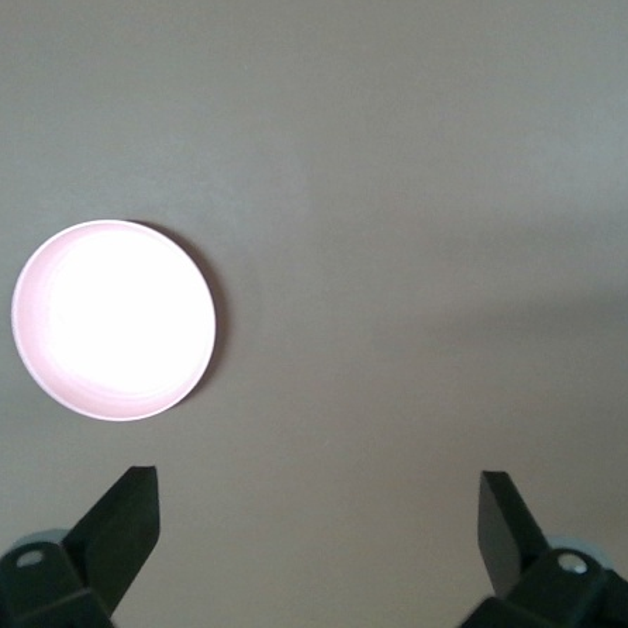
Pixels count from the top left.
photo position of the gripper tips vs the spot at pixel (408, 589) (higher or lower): Higher.
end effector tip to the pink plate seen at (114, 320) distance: 44.3 centimeters.
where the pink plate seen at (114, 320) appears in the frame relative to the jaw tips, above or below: Above.
